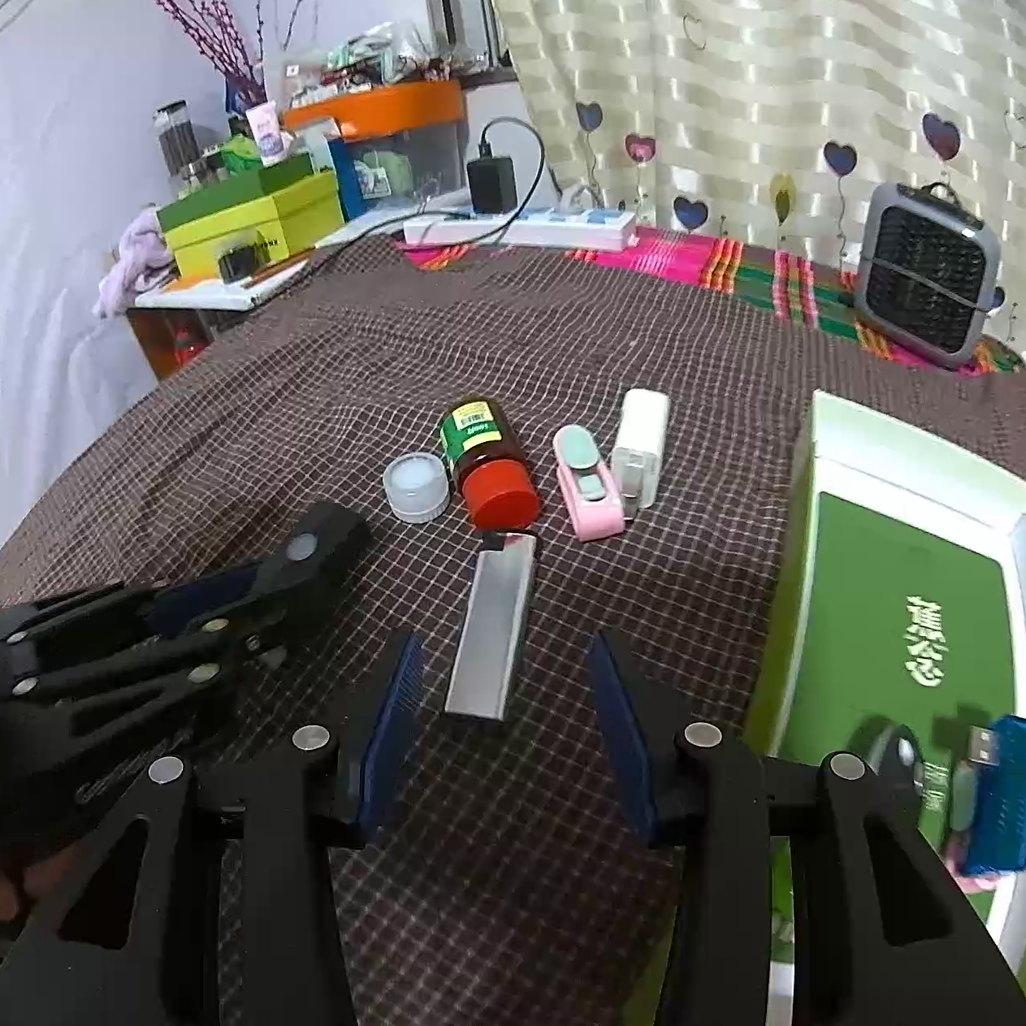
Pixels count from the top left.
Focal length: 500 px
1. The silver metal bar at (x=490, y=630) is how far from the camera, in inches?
6.5 inches.
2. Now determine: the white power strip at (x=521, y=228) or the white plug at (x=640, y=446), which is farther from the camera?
The white power strip.
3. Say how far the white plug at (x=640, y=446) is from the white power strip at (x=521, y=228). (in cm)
37.6 centimeters.
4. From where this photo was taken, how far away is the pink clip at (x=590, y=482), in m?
0.193 meters.
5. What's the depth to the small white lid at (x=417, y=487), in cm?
20.2 centimeters.
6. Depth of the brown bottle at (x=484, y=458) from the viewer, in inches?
7.6 inches.
